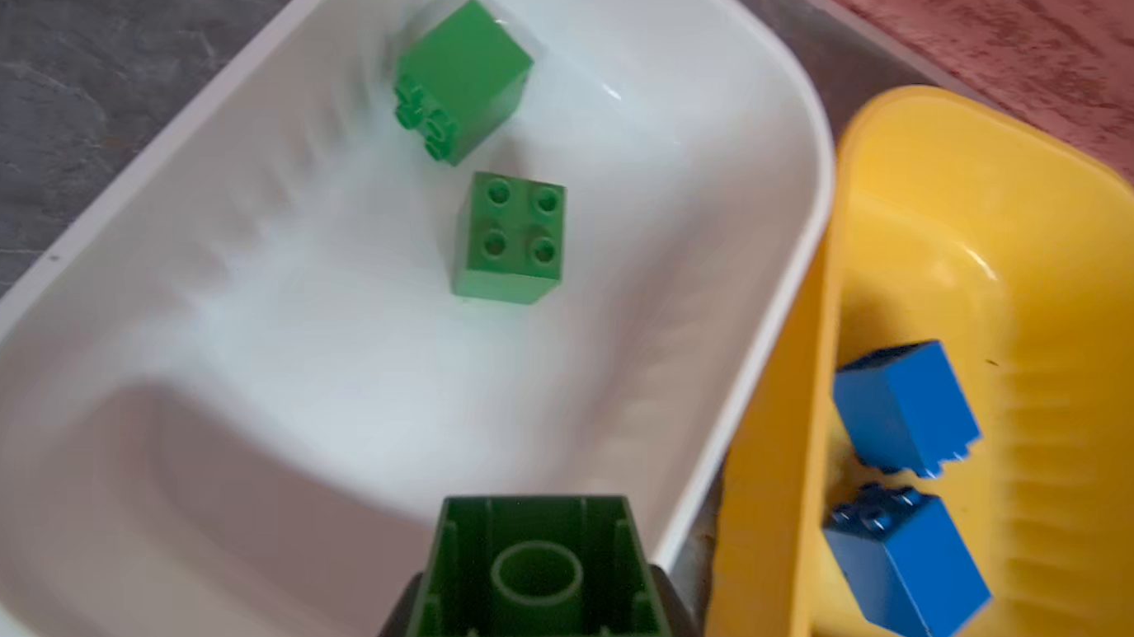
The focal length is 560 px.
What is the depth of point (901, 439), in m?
0.21
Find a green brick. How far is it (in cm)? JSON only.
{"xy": [468, 68], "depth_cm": 19.7}
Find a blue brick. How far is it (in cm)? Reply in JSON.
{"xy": [907, 415], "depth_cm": 21.1}
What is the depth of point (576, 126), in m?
0.24
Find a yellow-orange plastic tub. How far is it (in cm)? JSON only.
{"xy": [995, 247], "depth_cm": 26.5}
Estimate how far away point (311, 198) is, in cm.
20.3
